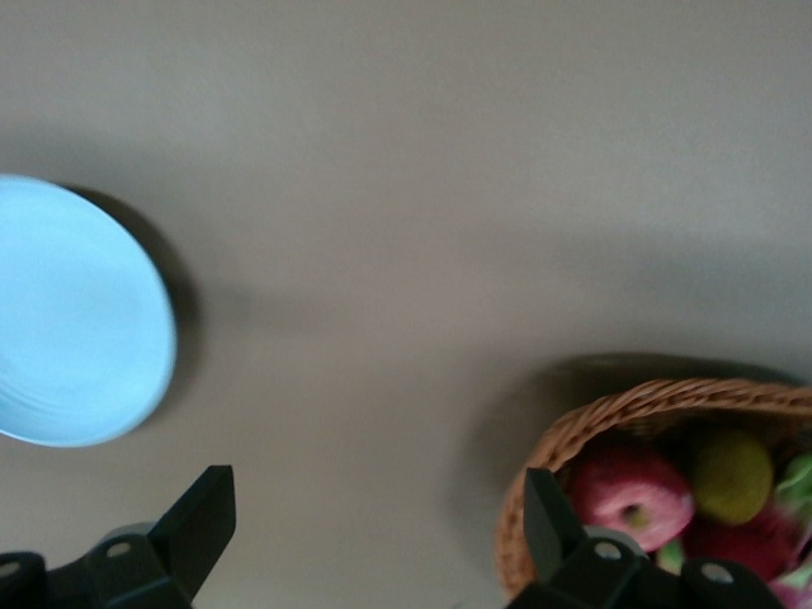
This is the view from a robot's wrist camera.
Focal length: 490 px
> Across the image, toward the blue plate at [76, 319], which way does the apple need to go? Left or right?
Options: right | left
left
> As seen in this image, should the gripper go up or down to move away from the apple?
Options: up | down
up
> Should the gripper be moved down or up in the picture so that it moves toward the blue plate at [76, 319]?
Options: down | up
up
